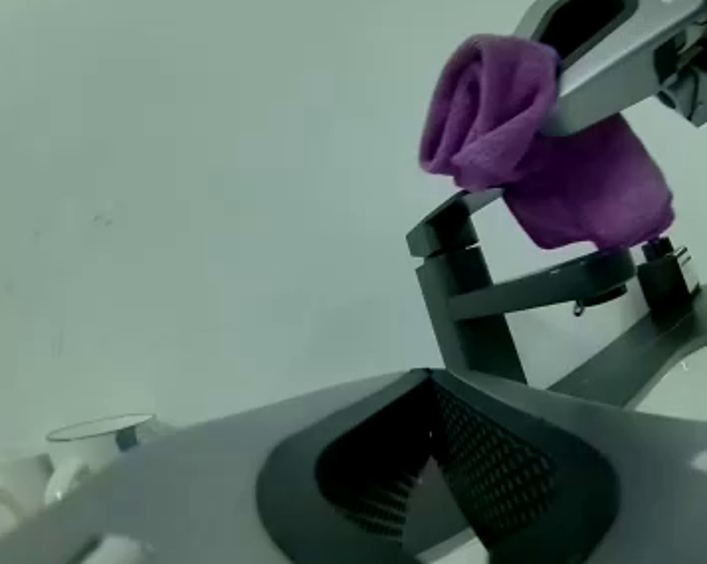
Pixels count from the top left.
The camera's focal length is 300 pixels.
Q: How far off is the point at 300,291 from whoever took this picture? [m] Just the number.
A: 0.25
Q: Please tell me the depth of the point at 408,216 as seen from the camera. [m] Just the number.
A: 0.28
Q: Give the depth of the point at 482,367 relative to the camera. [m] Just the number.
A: 0.19
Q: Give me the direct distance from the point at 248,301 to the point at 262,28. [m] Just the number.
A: 0.31
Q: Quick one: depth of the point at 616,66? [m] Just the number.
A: 0.07
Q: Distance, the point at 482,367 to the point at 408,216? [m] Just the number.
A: 0.15
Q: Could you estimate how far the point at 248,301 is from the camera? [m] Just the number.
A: 0.24
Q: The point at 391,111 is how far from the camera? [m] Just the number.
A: 0.29
